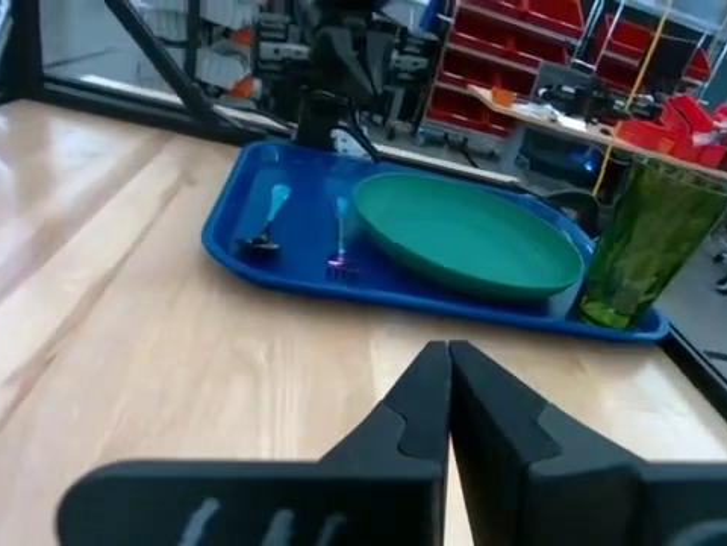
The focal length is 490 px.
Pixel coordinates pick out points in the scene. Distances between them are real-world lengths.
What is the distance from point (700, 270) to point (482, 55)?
2.21 meters

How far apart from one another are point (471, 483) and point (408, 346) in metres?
0.28

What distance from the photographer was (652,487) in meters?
0.03

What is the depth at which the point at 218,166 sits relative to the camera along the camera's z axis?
1.873ft

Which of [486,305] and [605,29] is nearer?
[486,305]

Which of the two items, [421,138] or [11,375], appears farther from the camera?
[421,138]

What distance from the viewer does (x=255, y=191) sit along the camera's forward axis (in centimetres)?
52.9

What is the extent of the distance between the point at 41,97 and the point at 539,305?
0.62 meters

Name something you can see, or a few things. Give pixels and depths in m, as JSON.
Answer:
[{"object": "plate", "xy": [464, 228], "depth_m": 0.563}, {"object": "fork", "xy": [341, 228], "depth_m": 0.499}, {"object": "cup", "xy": [645, 243], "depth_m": 0.396}, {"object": "spoon", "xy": [270, 220], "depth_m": 0.477}, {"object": "tray", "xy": [302, 210], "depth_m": 0.519}]

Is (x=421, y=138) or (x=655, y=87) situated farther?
(x=421, y=138)

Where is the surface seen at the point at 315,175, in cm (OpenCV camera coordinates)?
(-5.8, -12.2, 61.8)

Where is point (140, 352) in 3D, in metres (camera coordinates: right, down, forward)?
(-0.130, 0.046, 0.294)

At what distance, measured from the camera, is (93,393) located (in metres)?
0.26

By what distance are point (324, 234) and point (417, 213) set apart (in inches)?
4.99

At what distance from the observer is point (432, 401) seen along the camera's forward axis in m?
0.07

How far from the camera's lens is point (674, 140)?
2.38 meters

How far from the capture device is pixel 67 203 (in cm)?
42.1

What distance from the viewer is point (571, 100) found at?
2.44 metres
